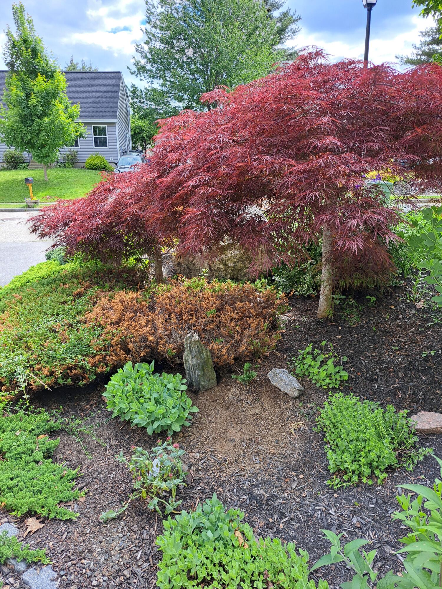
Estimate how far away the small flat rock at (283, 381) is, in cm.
282.9
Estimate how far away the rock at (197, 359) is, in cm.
276.3
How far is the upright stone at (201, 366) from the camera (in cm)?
276.3
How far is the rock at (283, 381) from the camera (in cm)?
282.9
